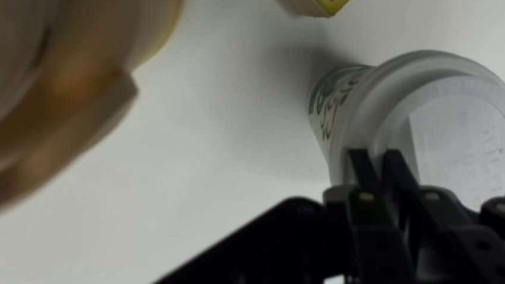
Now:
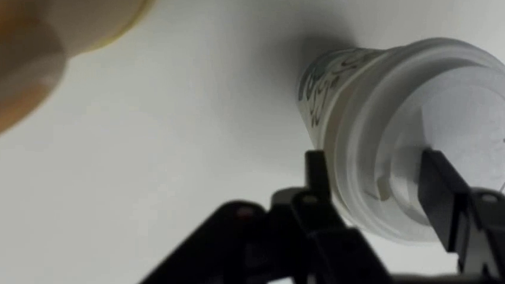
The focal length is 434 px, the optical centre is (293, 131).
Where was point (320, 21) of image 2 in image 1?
[328, 40]
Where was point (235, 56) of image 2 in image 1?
[249, 74]
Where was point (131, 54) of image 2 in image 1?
[153, 73]
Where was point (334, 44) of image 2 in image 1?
[341, 61]
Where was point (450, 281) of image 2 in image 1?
on the gripper
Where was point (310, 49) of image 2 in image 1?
[318, 67]
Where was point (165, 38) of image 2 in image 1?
[185, 58]
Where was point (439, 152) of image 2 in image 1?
moved
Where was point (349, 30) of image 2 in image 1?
[354, 48]
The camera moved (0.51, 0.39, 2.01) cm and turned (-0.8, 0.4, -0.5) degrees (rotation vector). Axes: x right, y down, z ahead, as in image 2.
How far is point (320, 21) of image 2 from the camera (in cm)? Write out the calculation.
In image 1: (328, 40)
Lens distortion: small
Corrected for the turn = (328, 40) rotated by (0.8, -0.4, 0.5) degrees = (326, 34)
Parallax in y = 34 − 21 = 13 px
Pixels from centre = 34 − 131 = -97 px
Depth = (focal length × move down − pixels from centre × move ahead) ÷ parallax = (434 × 0.39 − (-97) × 2.01) ÷ 13 = (169.26 − (-194.97)) ÷ 13 = 364.23 ÷ 13 = 28.0 cm
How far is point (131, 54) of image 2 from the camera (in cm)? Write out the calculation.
In image 1: (153, 73)
Lens distortion: small
Corrected for the turn = (153, 73) rotated by (0.8, -0.4, 0.5) degrees = (150, 65)
Parallax in x = 150 − 131 = 19 px
Pixels from centre = 150 − 293 = -143 px
Depth = (focal length × move right − pixels from centre × move ahead) ÷ parallax = (434 × 0.51 − (-143) × 2.01) ÷ 19 = (221.34 − (-287.43)) ÷ 19 = 508.77 ÷ 19 = 26.8 cm
